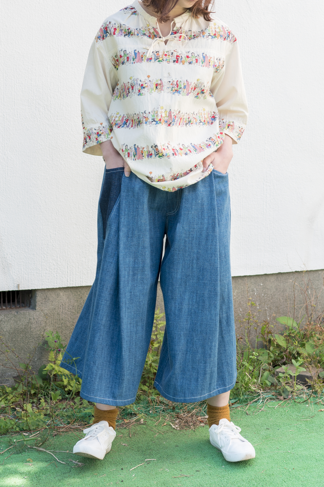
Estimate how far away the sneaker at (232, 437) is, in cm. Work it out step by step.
Opposite edges: (220, 419), (247, 459)
Real span across the view ≈ 15.9 cm
Apparent span = √((247 − 220)² + (459 − 419)²) = 48 px
Focal length ≈ 470 px
Distance = focal length × real span ÷ apparent span = 470 × 15.9 ÷ 48 = 155.7 cm
